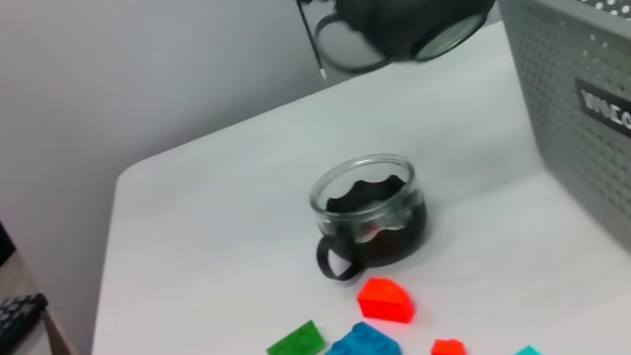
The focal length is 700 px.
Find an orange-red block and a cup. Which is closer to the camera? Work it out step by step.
Orange-red block: pixel (384, 301), depth ≈ 42.4 cm
Cup: pixel (368, 205), depth ≈ 49.9 cm
Depths: 42.4 < 49.9
Closer: orange-red block
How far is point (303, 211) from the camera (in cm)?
57.6
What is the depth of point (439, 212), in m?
0.514
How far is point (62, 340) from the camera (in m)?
0.944
